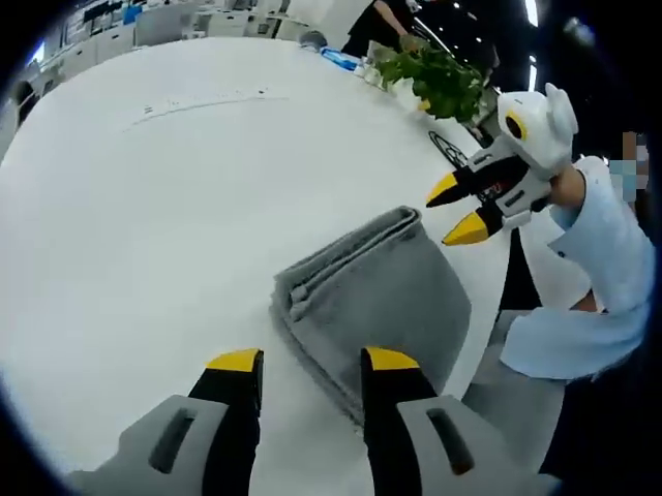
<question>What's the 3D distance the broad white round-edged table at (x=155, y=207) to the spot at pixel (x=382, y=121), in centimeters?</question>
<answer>48.4</answer>
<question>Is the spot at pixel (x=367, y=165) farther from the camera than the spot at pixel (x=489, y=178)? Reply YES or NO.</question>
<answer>YES</answer>
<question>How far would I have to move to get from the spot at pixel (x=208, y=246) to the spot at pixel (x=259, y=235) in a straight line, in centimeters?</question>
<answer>4.8</answer>
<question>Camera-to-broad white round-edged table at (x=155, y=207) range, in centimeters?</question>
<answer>16.1</answer>
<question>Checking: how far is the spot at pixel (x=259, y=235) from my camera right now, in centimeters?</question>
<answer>19.5</answer>
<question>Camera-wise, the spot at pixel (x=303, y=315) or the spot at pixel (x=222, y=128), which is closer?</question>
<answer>spot at pixel (x=303, y=315)</answer>
